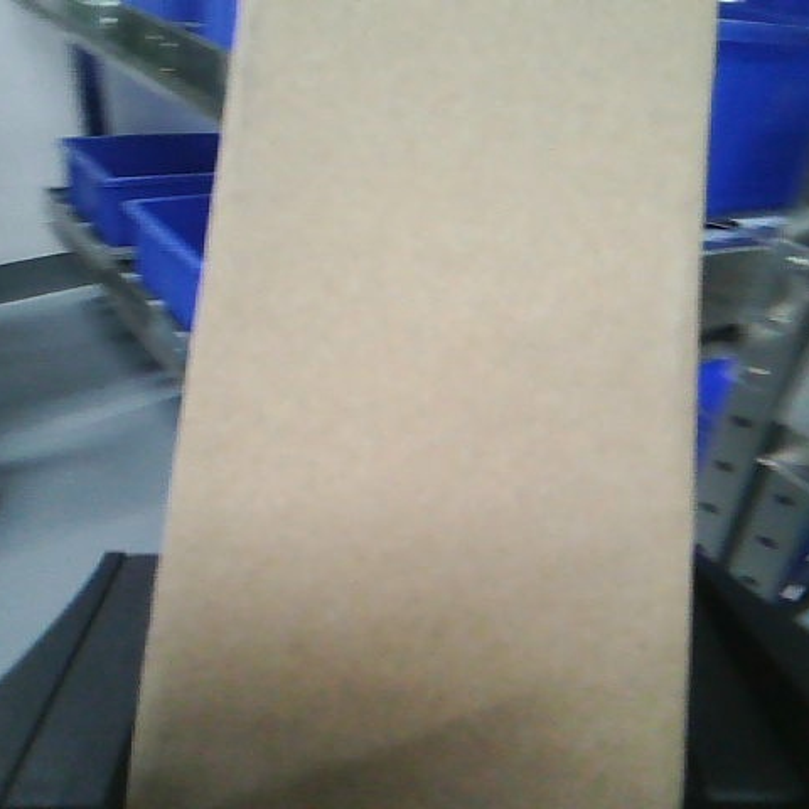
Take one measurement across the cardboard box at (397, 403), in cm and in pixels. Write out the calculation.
Actual size ≈ 4.9 cm
Edge pixels: (185, 394), (693, 416)
Size in pixels = √((693 − 185)² + (416 − 394)²) = 508 px
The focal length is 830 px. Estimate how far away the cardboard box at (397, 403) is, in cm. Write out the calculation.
Depth = focal length × actual size ÷ size in pixels = 830 × 4.9 ÷ 508 = 8.0 cm
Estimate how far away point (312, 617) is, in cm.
7.6
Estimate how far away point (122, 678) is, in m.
0.08
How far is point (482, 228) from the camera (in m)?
0.08
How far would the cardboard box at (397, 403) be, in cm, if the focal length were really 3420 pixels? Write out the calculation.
Depth = focal length × actual size ÷ size in pixels = 3420 × 4.9 ÷ 508 = 33.0 cm
